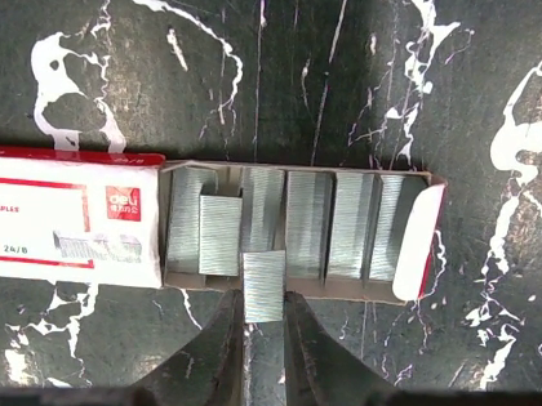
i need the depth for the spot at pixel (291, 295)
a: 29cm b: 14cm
b
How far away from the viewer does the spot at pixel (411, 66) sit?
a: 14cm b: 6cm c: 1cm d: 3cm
a
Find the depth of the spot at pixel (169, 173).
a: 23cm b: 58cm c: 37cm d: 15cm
d
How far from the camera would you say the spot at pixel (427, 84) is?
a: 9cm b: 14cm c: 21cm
b
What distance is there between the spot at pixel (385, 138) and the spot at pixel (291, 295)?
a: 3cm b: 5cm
b
